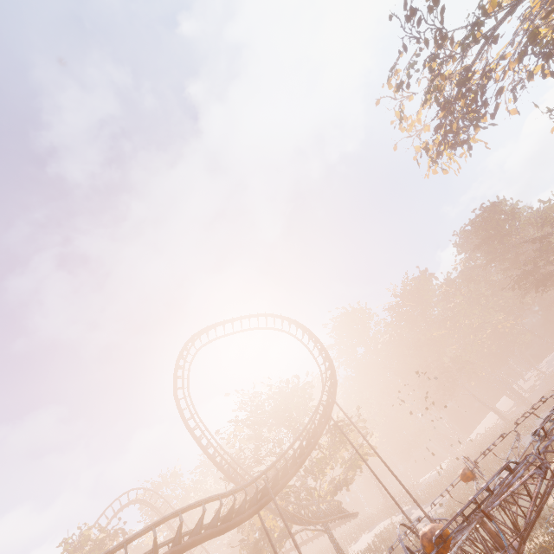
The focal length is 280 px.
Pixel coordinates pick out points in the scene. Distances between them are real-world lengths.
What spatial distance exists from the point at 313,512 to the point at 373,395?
41.2 metres

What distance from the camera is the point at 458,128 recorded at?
25.4m

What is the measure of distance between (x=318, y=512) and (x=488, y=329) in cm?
5992

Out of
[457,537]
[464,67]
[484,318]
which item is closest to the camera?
[457,537]

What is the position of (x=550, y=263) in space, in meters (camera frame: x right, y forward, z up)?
(44.12, 44.75, 2.17)

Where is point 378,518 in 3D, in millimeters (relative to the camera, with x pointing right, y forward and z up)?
(16902, 46031, -40062)

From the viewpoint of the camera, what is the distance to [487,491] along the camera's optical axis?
4.58 meters

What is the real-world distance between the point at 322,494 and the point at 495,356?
7539 cm

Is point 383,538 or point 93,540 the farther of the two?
point 383,538

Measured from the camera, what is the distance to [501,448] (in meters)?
39.9

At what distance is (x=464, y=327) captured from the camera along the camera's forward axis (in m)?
62.7

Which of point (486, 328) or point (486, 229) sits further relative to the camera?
point (486, 328)

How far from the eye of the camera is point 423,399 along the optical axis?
5853 cm

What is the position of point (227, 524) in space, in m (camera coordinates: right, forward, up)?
(-2.39, 13.30, -11.87)

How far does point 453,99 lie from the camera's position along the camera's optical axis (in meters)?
24.5

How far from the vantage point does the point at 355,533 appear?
151 ft

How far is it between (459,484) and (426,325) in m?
35.4

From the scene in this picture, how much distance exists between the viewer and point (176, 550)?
37.6 feet

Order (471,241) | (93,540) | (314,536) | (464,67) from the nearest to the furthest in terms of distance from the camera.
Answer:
(464,67) → (93,540) → (314,536) → (471,241)

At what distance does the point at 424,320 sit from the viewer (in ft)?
222

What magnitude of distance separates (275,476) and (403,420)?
186 feet

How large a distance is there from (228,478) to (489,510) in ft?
68.5

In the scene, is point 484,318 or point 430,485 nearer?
point 430,485
